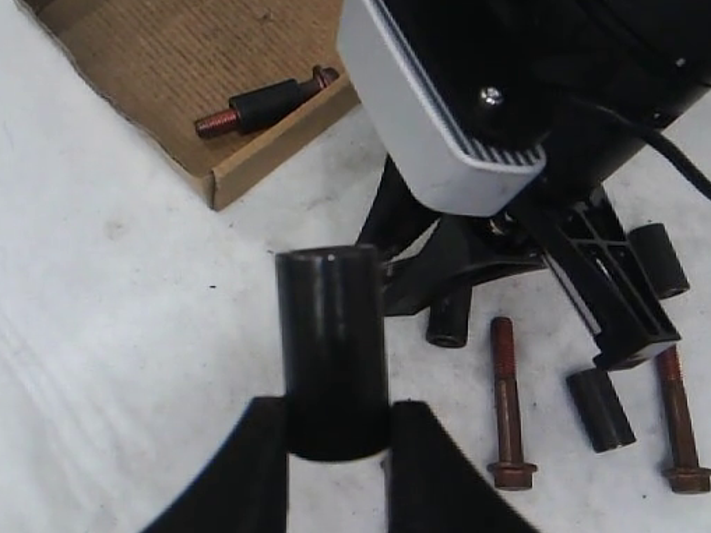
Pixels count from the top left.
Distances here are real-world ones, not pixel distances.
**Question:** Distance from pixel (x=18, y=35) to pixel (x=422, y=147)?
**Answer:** Best guess: 0.268 metres.

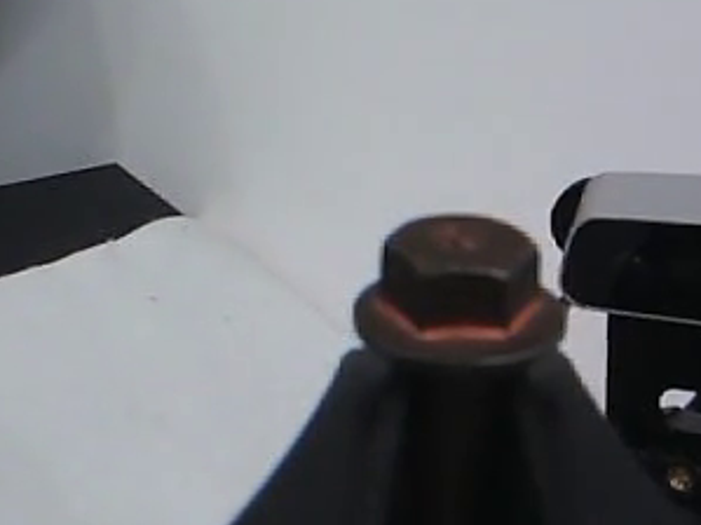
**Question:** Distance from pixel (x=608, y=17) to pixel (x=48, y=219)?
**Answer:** Best guess: 0.382 metres.

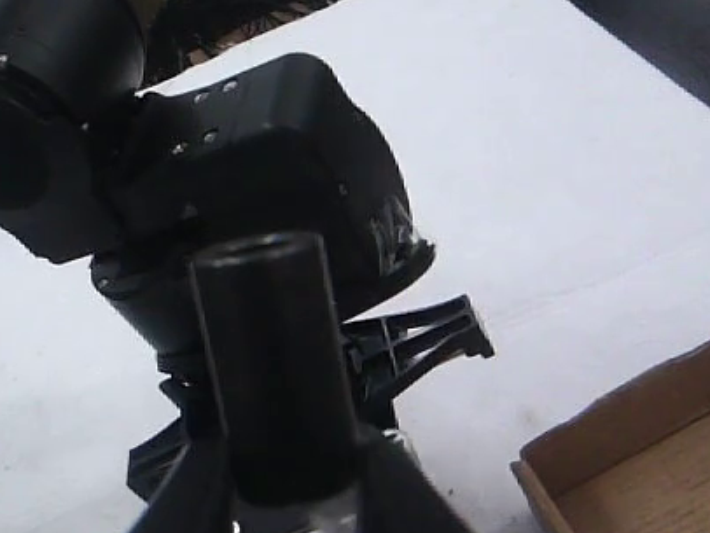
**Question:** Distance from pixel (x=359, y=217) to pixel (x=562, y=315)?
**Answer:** Best guess: 0.232 metres.

